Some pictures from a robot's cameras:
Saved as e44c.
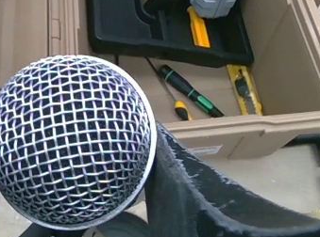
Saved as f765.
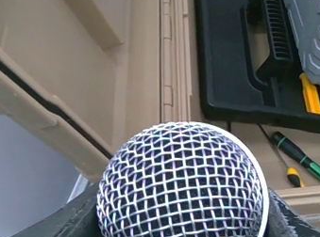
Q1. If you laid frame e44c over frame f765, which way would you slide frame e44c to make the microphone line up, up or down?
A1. Down.

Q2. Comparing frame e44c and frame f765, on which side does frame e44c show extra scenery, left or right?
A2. Right.

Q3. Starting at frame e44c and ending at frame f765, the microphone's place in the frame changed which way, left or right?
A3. Right.

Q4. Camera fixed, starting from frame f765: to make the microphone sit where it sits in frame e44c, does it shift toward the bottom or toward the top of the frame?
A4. Toward the top.

